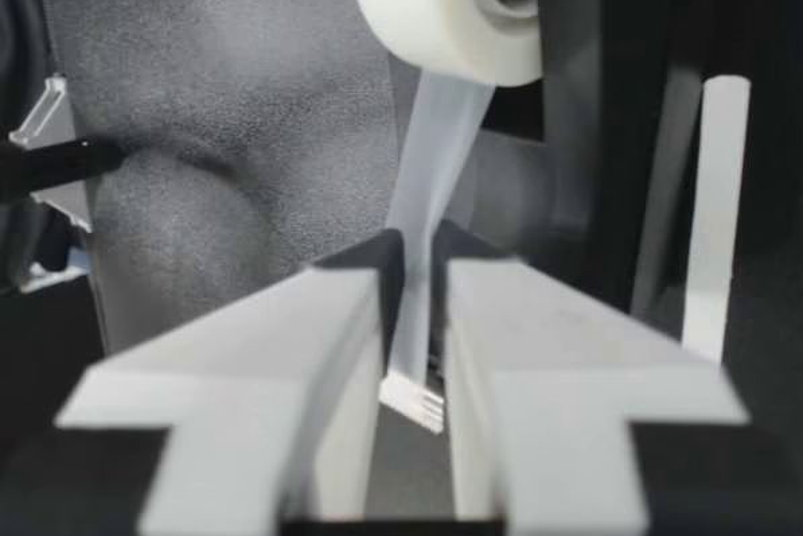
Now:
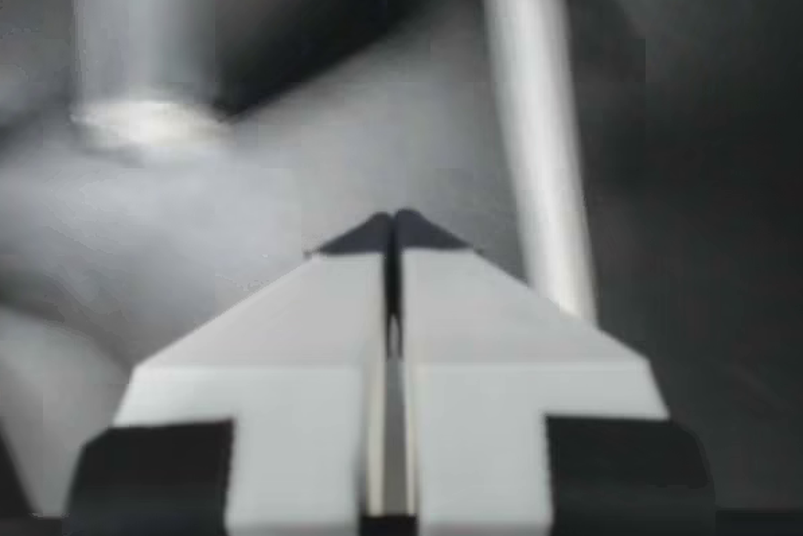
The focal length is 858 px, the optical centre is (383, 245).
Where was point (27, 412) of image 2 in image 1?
hidden
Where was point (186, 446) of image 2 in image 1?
on the gripper
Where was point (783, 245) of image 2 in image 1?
out of view
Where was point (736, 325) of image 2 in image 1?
out of view
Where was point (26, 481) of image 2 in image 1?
hidden
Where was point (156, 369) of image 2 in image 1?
on the gripper
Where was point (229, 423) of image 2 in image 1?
on the gripper
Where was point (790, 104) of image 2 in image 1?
out of view
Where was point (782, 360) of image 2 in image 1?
out of view
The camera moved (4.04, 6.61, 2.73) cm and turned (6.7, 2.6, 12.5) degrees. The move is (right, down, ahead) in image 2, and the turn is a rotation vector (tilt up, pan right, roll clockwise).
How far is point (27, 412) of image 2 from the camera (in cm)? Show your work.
In image 1: hidden, so can't triangulate
Depth ≈ 36.7 cm
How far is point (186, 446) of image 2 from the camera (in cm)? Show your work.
In image 1: it moves with the camera, so can't triangulate
Depth ≈ 6.1 cm
